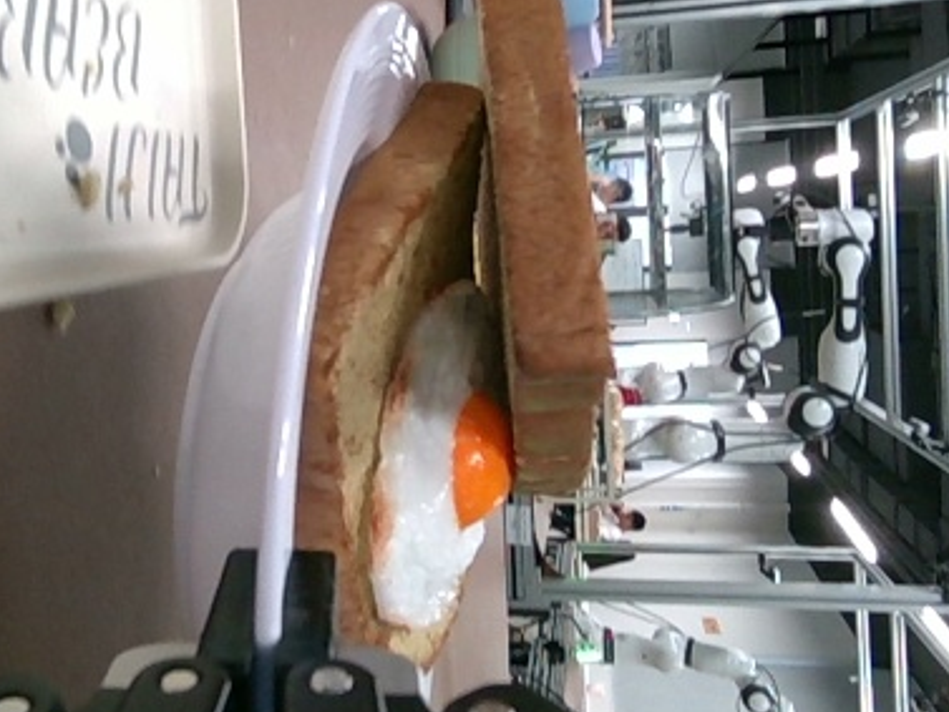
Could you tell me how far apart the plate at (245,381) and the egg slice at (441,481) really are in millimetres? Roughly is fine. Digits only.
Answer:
53
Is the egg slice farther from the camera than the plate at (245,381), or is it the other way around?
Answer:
egg slice
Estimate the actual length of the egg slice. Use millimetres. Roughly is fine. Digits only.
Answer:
72
